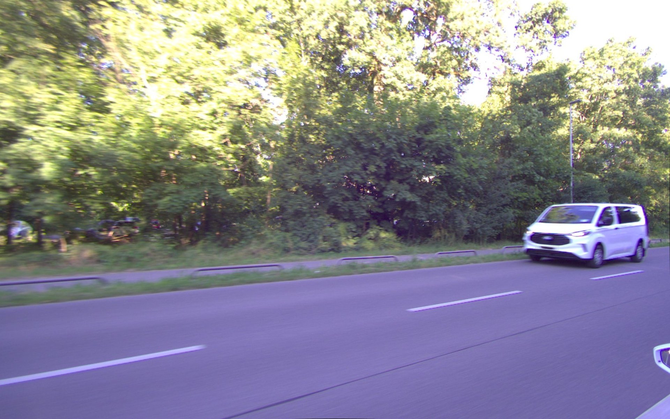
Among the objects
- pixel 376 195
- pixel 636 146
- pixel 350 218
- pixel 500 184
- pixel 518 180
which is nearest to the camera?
pixel 350 218

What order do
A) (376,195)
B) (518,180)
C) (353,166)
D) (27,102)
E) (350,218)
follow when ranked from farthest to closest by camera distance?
(518,180) > (376,195) > (350,218) > (353,166) > (27,102)

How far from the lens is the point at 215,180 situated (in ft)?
38.7

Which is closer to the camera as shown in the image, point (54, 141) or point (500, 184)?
point (54, 141)

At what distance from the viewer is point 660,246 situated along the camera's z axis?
16.7 m

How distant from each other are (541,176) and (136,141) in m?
21.0

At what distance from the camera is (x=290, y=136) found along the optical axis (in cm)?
1487

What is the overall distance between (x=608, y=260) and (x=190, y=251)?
44.5 ft

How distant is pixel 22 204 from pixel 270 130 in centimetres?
692

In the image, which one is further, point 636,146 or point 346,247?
point 636,146

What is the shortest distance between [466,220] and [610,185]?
1289 centimetres

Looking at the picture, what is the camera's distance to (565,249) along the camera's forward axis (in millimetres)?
11089

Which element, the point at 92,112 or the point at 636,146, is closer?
the point at 92,112

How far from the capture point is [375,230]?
16.4 meters

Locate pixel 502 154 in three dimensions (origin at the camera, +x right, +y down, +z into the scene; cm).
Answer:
(987, -331, 2058)

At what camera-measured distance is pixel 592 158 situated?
23728 mm

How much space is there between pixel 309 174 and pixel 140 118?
654 centimetres

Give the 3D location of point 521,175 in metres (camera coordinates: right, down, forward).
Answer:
(11.24, -2.15, 21.03)

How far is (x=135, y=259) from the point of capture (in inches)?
411

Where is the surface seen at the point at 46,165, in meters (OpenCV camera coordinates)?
(-7.96, -1.22, 9.41)

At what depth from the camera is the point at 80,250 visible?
10003 millimetres

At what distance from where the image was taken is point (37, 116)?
1008cm

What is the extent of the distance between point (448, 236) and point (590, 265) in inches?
308
